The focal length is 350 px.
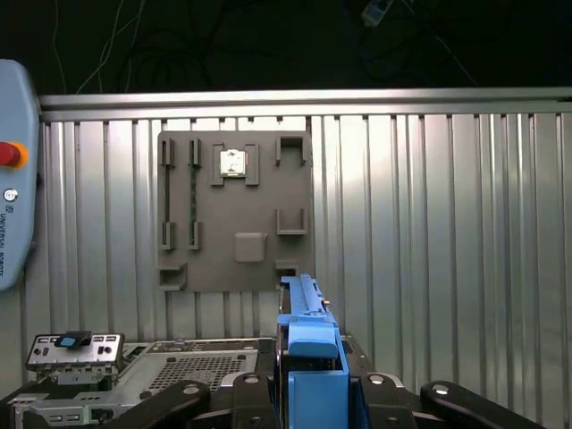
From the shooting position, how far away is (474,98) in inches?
19.52

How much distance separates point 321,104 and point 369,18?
107.1 cm

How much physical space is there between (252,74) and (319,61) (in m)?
0.26

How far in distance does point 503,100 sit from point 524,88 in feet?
0.09

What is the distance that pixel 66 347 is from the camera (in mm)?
339

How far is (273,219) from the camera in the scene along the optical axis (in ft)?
1.57

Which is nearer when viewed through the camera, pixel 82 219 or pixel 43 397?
pixel 43 397

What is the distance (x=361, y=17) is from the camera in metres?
1.33

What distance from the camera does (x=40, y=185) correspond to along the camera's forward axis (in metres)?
0.48

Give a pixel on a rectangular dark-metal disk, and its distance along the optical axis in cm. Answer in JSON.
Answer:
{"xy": [283, 362], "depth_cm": 12.7}

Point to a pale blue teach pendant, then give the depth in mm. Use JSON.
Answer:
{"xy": [10, 179], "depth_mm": 443}

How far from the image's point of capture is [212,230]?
0.48 meters

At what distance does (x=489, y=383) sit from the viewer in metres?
0.50

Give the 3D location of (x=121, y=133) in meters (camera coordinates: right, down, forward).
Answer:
(-0.227, -0.118, 0.484)

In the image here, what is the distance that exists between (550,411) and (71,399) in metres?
0.61

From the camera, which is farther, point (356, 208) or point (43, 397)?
point (356, 208)

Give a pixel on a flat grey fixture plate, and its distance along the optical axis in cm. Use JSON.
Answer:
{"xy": [236, 209], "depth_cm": 47.7}

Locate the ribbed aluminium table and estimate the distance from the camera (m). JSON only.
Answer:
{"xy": [447, 222], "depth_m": 0.498}

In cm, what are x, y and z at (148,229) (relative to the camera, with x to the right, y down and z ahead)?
(-18.9, 1.4, 48.6)

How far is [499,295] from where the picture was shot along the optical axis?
0.50 metres

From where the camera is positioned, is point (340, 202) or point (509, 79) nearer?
point (340, 202)
